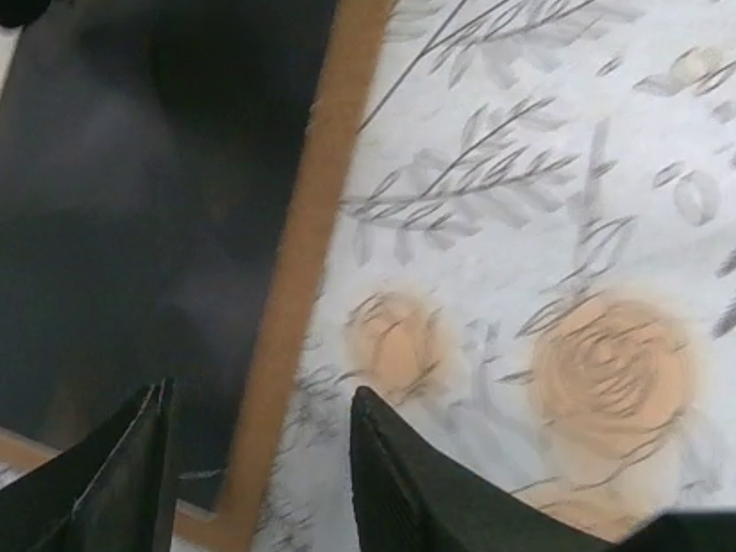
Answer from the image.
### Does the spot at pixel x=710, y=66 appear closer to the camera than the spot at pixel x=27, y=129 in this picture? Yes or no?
yes

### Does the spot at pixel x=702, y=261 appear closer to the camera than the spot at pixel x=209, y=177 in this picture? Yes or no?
yes

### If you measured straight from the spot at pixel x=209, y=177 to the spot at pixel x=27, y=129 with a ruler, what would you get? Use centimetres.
5.2 centimeters

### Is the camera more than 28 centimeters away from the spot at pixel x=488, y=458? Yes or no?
no

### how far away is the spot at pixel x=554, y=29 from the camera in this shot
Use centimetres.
15.1 centimeters

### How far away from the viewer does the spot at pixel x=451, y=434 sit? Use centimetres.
14.9 centimeters

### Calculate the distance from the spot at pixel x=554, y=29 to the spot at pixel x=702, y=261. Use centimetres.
5.1 centimeters

